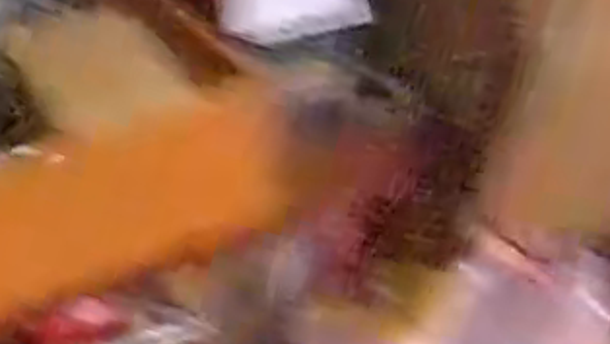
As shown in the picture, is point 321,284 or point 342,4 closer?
point 342,4

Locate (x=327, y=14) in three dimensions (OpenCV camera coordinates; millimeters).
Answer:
(9, -68, 523)

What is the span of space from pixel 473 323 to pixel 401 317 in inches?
2.00

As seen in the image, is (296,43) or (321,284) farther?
(321,284)

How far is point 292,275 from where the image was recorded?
863 millimetres

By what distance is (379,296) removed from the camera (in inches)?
34.11

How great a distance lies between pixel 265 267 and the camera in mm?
859

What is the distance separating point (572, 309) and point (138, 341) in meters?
0.32

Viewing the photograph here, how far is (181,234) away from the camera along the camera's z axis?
0.50 m

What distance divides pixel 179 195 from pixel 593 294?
1.506ft

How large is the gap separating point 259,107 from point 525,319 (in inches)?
15.73

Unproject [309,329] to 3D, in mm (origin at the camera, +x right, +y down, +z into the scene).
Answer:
(4, 113, 854)

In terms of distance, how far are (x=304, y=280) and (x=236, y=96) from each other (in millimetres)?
373

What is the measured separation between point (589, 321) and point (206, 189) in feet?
1.46

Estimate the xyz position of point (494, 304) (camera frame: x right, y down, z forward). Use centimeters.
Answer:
(13.5, 9.5, 85.8)

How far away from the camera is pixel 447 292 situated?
0.87 m

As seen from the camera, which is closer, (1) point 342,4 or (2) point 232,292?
(1) point 342,4

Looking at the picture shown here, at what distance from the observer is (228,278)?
2.800 feet

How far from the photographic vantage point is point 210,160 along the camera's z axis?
0.51 metres

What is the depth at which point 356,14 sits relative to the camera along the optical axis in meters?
0.53

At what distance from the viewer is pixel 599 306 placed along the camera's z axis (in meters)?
0.86
